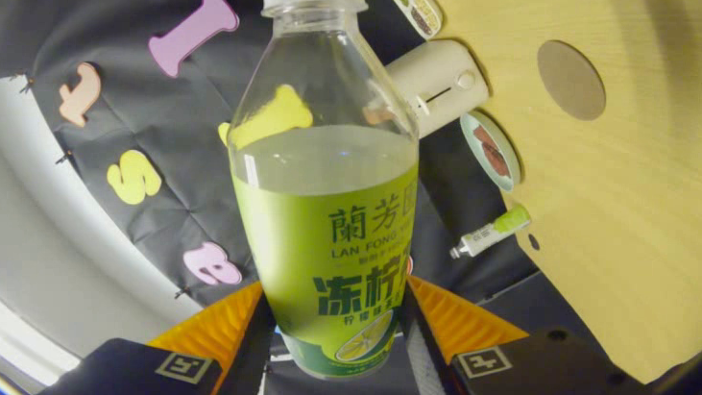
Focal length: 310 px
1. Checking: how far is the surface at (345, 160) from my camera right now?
Roughly 7.7 cm
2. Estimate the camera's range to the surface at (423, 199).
Roughly 87.4 cm
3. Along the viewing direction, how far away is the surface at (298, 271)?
Roughly 9.0 cm
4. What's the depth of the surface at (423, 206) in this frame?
Roughly 88.7 cm
